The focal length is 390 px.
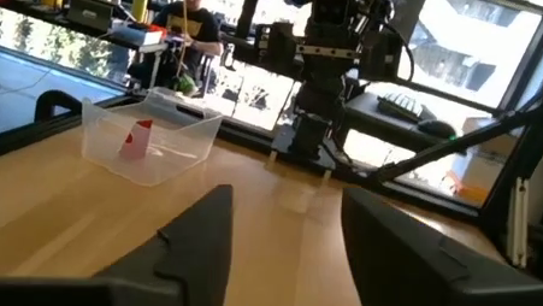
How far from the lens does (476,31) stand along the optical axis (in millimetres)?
3197

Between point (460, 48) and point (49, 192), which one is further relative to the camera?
point (460, 48)

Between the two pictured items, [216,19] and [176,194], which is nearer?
[176,194]

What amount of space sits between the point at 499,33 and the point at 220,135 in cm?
322.9

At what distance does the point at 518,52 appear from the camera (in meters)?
3.209

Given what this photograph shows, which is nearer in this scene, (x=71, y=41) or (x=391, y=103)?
(x=391, y=103)

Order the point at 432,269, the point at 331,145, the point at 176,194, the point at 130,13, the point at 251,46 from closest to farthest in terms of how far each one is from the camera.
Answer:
the point at 432,269 → the point at 176,194 → the point at 331,145 → the point at 251,46 → the point at 130,13

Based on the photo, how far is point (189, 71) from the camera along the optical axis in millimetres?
2819

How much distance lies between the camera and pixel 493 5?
3.126 metres

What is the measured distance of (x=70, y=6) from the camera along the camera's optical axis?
6.430 ft

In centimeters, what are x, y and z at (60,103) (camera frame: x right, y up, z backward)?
(-34.8, 8.2, -61.7)

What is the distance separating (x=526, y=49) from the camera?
3.196m

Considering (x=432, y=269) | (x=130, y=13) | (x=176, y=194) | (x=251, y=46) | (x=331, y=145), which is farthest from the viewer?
(x=130, y=13)

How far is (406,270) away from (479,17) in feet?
12.061

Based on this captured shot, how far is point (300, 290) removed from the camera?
41.6 centimetres

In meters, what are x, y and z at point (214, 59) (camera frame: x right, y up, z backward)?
(-0.449, 0.736, -3.018)

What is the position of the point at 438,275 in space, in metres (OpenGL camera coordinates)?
(0.026, -0.019, -0.063)

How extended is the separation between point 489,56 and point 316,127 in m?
3.134

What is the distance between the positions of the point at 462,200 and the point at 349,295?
470 millimetres

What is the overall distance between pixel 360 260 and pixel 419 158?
68.3cm

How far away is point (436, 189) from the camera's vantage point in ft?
2.651

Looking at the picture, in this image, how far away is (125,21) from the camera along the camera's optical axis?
81.69 inches

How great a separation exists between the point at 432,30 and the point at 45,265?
3.457 meters
